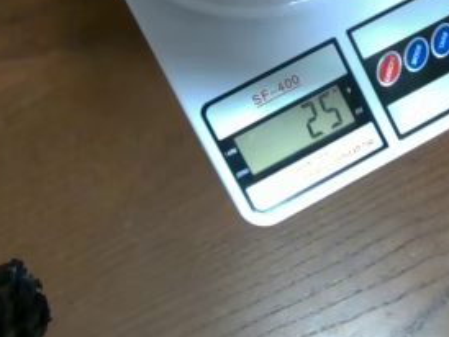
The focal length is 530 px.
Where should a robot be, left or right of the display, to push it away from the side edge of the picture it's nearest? right
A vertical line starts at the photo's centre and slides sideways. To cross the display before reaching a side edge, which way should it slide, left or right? right
